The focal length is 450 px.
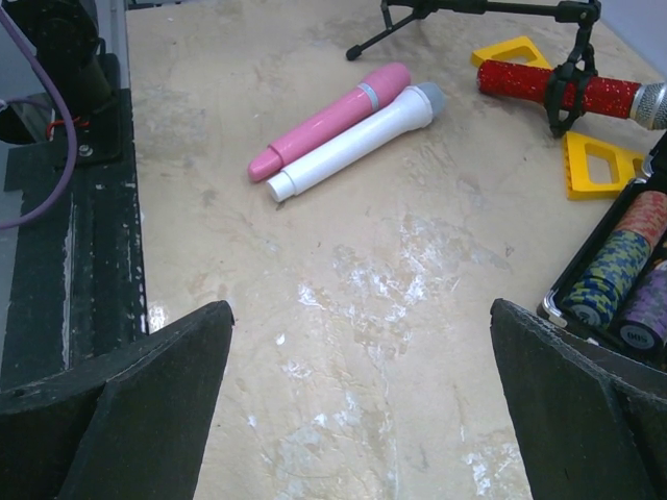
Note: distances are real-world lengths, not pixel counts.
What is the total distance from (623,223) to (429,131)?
0.24 m

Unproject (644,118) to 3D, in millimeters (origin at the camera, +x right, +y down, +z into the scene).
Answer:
(327, -139, 452)

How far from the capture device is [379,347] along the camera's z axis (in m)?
0.39

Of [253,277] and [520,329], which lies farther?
[253,277]

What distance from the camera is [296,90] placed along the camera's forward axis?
587mm

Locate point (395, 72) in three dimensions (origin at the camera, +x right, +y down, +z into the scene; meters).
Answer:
(0.075, -0.213, 0.540)

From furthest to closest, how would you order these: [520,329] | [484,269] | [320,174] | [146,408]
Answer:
[320,174]
[484,269]
[520,329]
[146,408]

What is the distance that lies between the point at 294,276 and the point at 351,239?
7.0cm

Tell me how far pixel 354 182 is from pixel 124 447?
43.1cm

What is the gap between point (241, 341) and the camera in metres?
0.40

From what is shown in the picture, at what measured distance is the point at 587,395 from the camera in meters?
0.08

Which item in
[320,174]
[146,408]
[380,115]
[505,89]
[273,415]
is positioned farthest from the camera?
[505,89]

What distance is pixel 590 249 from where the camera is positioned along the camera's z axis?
406 mm

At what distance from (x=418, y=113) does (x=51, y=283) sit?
40.6 cm

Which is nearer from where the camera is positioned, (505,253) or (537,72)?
(505,253)

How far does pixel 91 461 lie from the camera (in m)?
0.07

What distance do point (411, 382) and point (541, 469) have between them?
0.889 feet

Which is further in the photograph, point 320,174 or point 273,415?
point 320,174

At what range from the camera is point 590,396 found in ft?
0.27

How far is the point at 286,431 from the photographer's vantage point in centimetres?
35.2

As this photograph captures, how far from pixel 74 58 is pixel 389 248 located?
0.37 metres

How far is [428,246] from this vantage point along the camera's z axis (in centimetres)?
44.7

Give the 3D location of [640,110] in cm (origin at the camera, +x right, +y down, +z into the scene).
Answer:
(32.3, -14.7, 45.3)
